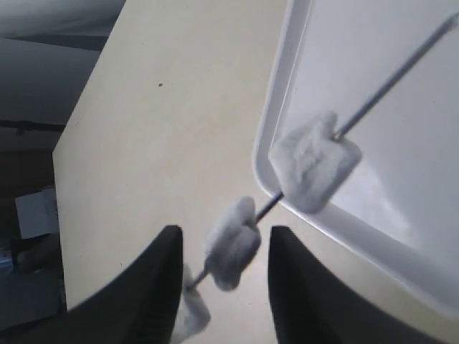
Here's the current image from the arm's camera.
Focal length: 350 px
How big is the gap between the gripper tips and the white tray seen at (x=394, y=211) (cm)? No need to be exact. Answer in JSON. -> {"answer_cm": 14}
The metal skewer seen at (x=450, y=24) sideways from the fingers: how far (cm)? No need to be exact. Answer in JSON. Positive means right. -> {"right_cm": 12}
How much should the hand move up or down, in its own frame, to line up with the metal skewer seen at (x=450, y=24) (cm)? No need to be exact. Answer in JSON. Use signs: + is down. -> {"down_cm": -7}
